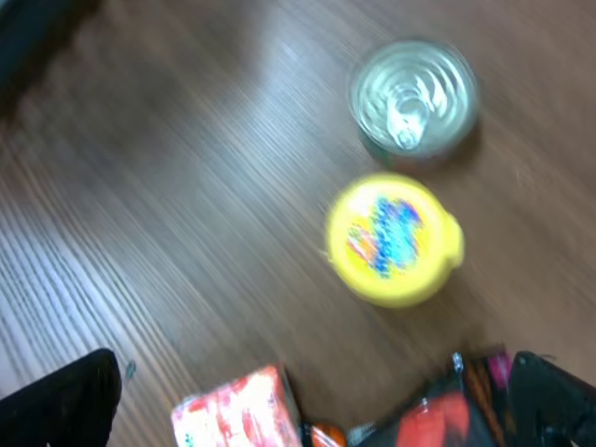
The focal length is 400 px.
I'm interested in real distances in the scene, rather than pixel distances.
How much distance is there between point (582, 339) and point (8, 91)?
0.47 m

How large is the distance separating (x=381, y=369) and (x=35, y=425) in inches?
8.52

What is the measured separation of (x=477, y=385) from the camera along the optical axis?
233 millimetres

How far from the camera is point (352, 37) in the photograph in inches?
11.55

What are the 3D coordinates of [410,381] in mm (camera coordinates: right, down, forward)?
(71, 99, 249)

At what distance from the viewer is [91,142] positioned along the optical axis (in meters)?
0.32

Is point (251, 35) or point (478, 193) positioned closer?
point (478, 193)

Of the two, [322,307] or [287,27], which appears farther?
[287,27]

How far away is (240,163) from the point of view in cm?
29.4

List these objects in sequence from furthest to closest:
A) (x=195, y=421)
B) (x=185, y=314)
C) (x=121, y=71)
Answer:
(x=121, y=71), (x=185, y=314), (x=195, y=421)

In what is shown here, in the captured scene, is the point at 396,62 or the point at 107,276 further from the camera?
the point at 107,276

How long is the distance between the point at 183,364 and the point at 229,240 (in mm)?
90

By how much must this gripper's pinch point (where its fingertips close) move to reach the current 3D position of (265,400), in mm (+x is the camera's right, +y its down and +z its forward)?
(-22, 68, 139)

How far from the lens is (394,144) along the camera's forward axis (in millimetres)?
242

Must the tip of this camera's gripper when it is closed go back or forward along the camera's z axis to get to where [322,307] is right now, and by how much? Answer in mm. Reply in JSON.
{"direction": "forward", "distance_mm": 172}

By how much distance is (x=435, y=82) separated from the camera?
243mm

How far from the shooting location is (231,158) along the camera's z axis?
296 millimetres

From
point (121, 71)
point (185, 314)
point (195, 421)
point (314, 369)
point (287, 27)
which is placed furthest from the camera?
point (121, 71)

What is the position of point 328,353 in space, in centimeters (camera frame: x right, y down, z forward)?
(2.0, 8.4, 26.2)

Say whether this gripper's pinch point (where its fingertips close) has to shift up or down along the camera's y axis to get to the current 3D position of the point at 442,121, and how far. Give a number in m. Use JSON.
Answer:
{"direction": "up", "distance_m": 0.096}

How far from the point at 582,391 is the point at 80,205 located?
13.02 inches

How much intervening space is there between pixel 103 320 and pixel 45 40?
243 millimetres

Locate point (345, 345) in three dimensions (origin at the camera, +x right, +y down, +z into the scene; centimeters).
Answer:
(3.1, 7.9, 26.0)

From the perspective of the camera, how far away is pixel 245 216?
0.942 feet

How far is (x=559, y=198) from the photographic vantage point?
0.25 m

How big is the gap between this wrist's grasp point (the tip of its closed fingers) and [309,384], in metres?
0.18

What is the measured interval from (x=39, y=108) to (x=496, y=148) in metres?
0.35
